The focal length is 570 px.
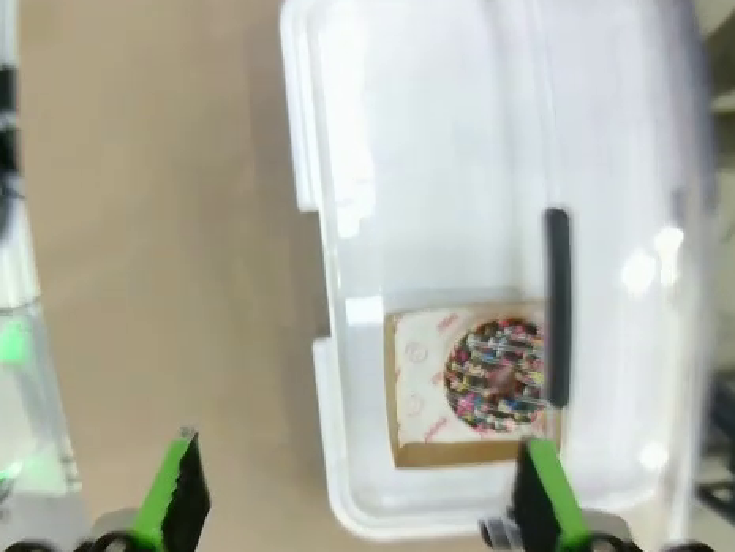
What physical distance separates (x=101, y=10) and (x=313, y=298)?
311 millimetres

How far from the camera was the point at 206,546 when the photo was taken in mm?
495

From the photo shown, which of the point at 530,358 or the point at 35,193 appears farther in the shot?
the point at 35,193

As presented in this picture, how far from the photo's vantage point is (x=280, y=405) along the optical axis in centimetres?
47.0

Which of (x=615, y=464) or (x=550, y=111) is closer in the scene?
(x=550, y=111)

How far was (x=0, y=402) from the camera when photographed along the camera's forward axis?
1.849 ft

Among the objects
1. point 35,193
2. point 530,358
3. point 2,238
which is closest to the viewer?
point 530,358

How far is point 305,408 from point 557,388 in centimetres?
26.1

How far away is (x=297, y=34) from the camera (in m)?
0.399

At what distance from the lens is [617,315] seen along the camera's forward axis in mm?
447

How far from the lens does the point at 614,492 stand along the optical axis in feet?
1.497

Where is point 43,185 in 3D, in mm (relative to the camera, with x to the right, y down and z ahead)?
(-284, -84, 446)

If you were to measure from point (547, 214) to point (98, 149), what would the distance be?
14.60 inches

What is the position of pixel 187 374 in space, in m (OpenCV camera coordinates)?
(-0.154, 0.083, 0.469)

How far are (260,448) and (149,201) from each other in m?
0.231

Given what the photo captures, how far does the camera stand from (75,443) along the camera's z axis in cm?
48.4

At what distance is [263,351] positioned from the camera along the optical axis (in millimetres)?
463

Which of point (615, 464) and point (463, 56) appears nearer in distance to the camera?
point (463, 56)

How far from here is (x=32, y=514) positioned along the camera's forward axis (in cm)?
150.1

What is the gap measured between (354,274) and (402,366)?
8.1 centimetres

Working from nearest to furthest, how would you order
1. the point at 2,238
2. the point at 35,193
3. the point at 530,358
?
the point at 530,358, the point at 35,193, the point at 2,238

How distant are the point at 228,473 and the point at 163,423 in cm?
7.4

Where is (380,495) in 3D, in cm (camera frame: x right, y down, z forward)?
(1.2, 18.6, 46.3)
